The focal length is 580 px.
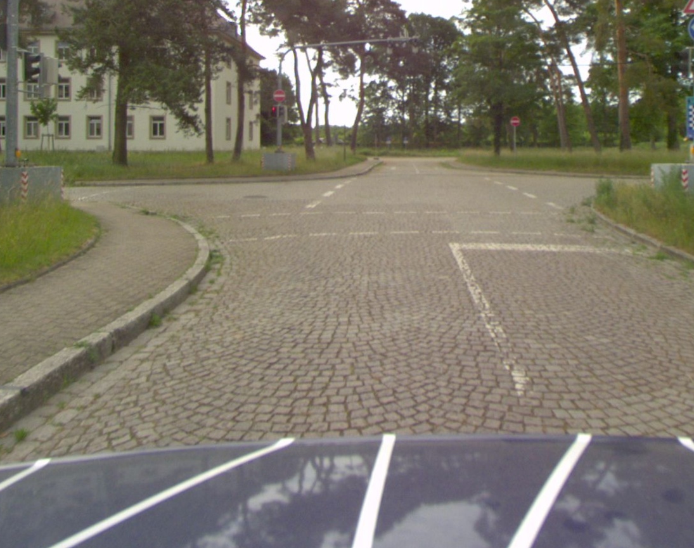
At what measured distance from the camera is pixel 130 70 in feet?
82.5

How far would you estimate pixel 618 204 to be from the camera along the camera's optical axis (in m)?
12.5

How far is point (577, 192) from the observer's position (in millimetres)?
19246

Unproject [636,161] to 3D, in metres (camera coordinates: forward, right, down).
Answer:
(29.21, 15.47, -5.90)

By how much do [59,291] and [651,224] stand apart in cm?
877

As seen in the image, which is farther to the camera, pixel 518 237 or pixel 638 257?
pixel 518 237

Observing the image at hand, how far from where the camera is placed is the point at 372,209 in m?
14.6

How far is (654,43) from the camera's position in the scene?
91.5 feet

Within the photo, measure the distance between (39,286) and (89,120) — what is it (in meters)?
52.3

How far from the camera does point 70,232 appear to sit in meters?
10.0

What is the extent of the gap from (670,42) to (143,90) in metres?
31.7

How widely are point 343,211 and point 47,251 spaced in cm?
727

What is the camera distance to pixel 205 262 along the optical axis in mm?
8612

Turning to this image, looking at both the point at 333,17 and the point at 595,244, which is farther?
the point at 333,17

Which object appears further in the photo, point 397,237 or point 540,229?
point 540,229

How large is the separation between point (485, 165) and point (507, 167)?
3.62m

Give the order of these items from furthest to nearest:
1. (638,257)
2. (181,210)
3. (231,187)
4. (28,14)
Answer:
(28,14)
(231,187)
(181,210)
(638,257)

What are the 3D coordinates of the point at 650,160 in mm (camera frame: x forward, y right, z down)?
(28944, 16135, -5895)

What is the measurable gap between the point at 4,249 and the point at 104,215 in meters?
6.89

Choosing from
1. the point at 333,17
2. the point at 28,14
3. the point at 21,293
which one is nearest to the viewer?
the point at 21,293

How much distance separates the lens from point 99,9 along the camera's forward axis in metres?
24.3

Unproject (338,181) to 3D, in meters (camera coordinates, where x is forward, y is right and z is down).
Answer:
(24.82, -0.35, -4.02)

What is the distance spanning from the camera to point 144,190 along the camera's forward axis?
20857 mm
